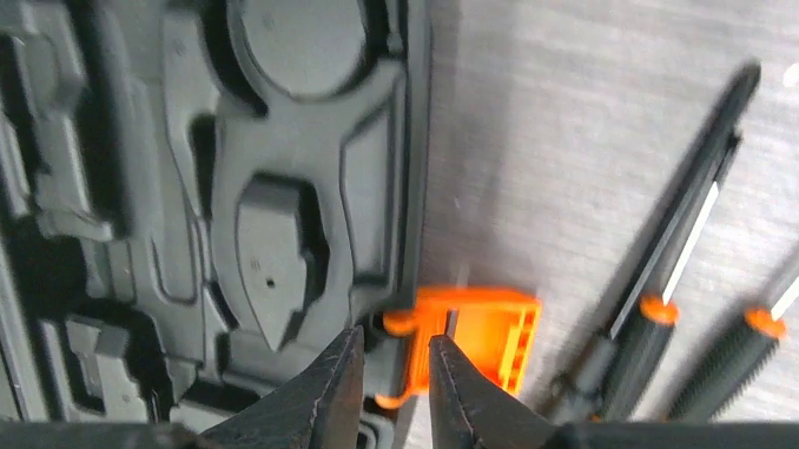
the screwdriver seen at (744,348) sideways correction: Right by 10.3cm.
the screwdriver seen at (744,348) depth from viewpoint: 14.9cm.
